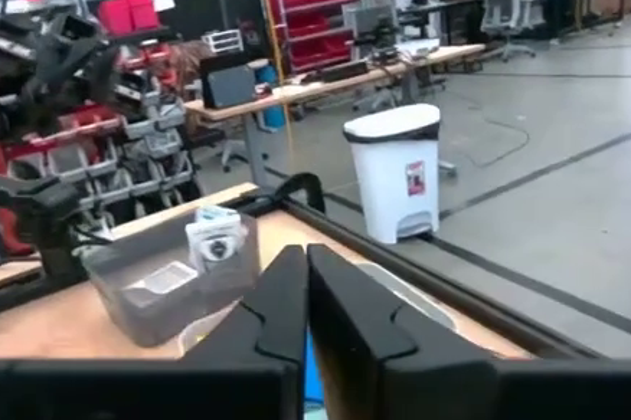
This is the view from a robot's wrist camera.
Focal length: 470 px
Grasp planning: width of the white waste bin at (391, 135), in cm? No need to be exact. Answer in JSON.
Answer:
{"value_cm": 38}
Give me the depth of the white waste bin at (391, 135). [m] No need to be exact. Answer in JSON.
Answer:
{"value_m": 2.09}
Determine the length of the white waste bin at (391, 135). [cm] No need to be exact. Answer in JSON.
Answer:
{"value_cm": 61}
